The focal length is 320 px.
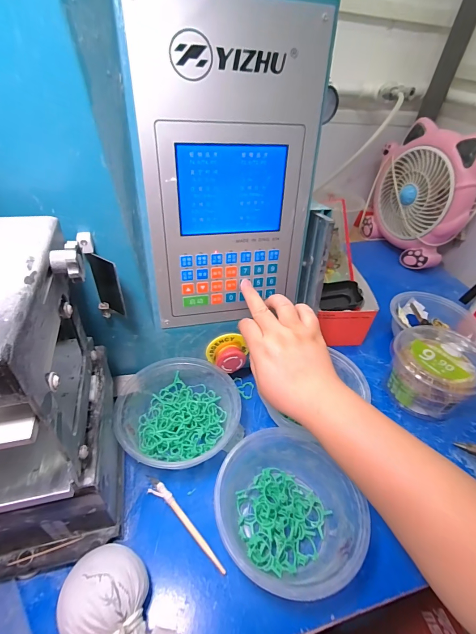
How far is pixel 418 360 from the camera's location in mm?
401

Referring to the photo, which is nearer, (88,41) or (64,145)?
(88,41)

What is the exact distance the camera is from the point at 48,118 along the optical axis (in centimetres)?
21.8

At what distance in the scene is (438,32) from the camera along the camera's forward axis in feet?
2.07

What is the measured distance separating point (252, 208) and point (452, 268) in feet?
2.17

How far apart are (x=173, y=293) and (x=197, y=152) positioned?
0.459 ft

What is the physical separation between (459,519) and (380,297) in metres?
0.43

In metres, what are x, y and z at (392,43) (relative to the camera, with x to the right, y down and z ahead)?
(0.316, -0.561, 0.648)

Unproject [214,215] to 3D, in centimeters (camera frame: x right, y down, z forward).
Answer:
(-2.3, -10.2, 31.6)

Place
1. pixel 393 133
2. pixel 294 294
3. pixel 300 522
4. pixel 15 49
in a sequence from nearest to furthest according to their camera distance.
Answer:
pixel 15 49, pixel 300 522, pixel 294 294, pixel 393 133

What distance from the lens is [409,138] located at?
2.216 ft

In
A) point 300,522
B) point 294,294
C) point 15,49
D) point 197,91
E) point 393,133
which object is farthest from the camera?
point 393,133

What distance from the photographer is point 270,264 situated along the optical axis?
1.168 feet

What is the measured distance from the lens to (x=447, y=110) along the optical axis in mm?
686

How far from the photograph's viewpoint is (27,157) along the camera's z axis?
9.03 inches

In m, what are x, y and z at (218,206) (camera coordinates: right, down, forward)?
(-0.019, -0.109, 0.312)

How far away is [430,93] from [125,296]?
79.5 cm

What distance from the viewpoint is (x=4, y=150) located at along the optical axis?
0.22 meters

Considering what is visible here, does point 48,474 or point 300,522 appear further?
point 300,522

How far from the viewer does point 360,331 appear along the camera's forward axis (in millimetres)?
498

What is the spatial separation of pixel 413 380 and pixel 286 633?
0.29 meters

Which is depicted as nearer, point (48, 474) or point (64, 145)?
point (48, 474)

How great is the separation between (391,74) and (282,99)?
1.954 feet
